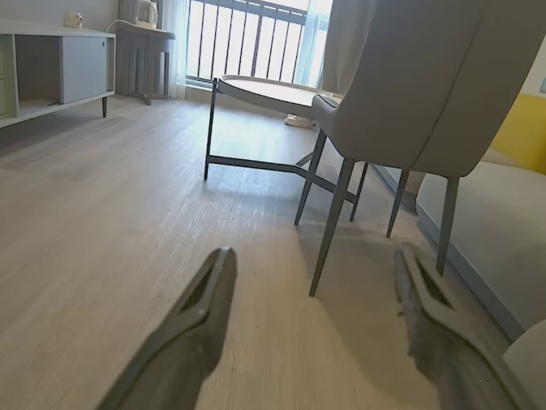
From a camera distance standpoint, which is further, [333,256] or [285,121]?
[285,121]

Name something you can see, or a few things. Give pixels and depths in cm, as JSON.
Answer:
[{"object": "low round table", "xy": [263, 92], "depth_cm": 157.3}, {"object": "grey chair", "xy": [434, 64], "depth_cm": 85.9}]

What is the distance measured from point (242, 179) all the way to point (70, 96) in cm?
100.8

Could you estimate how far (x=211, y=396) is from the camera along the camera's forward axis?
79.9cm

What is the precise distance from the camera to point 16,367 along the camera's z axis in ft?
2.722

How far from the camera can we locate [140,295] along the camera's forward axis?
107.7 centimetres

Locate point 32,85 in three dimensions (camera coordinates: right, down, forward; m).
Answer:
(-1.173, -0.587, 2.086)

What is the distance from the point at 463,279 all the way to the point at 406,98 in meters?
0.721

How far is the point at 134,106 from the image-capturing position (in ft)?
10.579

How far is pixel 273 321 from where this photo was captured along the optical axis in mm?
1035

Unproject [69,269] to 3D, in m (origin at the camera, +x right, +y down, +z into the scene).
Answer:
(-0.552, 0.177, 1.157)

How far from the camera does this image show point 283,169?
1.893 meters

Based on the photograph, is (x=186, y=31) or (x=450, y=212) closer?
(x=450, y=212)

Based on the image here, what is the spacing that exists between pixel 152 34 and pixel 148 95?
47.6 centimetres

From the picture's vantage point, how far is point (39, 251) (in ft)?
4.016

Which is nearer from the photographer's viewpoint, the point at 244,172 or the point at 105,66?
the point at 244,172

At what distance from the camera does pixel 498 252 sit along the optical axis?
1097 mm

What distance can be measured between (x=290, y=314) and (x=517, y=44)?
0.864 metres
